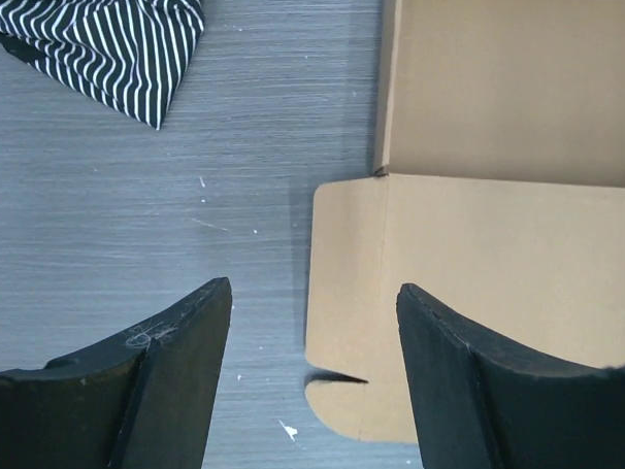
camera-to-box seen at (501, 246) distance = 0.320 metres.
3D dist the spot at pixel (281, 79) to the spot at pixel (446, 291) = 0.238 metres.
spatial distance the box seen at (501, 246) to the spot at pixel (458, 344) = 0.263 metres.
